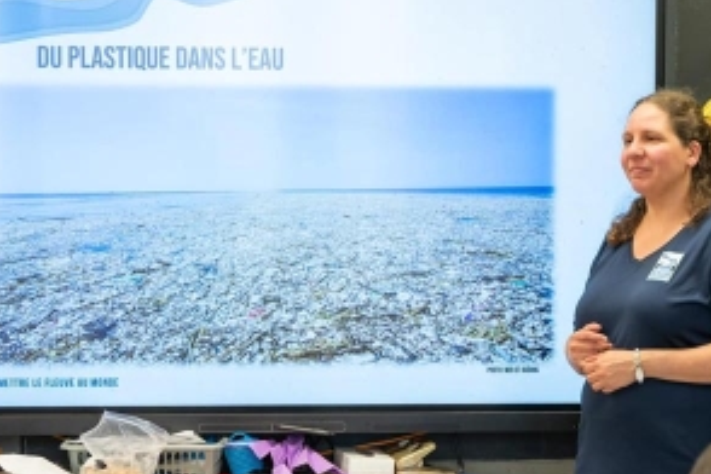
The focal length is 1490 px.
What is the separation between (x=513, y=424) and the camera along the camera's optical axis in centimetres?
407

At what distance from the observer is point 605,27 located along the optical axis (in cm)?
412

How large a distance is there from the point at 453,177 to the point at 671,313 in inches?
42.3

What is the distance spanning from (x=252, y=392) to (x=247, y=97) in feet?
2.64

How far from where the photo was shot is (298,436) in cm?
404

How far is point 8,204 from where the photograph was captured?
4.03m

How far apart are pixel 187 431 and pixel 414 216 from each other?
0.85m

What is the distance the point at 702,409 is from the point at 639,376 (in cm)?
15

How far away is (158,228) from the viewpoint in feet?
13.3

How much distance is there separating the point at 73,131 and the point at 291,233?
25.4 inches

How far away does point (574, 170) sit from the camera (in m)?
4.13

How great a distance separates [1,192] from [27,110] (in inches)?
9.2

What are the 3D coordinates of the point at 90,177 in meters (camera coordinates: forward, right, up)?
(4.06, -0.72, 0.16)

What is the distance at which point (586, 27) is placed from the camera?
4.12m

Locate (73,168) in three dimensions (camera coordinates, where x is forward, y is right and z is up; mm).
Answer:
(4056, -761, 185)

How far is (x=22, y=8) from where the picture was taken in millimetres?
4038

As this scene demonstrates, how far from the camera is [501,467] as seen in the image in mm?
4203

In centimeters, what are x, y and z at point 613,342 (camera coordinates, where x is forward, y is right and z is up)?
(329, 57, -23)
